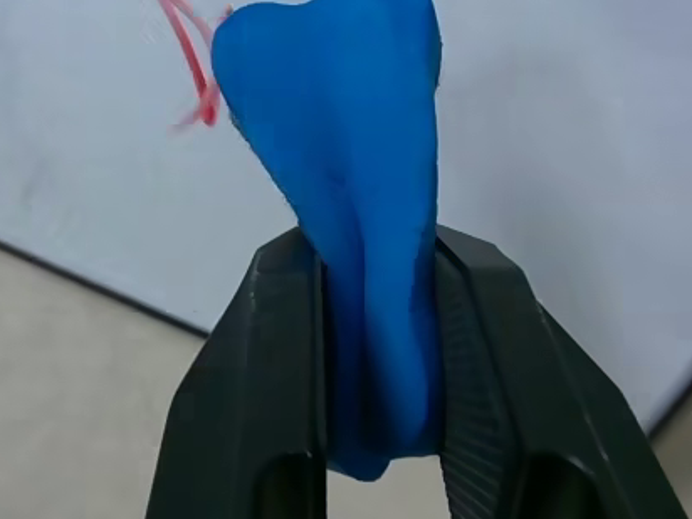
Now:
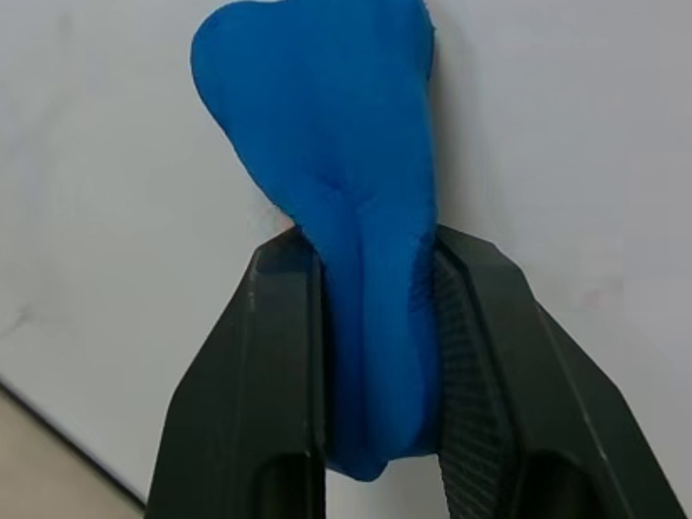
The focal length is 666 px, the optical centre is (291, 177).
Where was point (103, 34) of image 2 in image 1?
out of view
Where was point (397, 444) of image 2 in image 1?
on the gripper
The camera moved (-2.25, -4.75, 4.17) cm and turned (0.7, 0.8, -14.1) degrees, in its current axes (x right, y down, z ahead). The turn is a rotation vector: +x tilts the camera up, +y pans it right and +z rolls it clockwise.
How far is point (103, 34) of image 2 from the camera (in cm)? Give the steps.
Match in image 1: out of view, so can't triangulate
Estimated depth ~ 12.3 cm
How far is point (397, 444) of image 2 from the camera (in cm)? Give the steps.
Match in image 1: it moves with the camera, so can't triangulate
Estimated depth ~ 7.9 cm
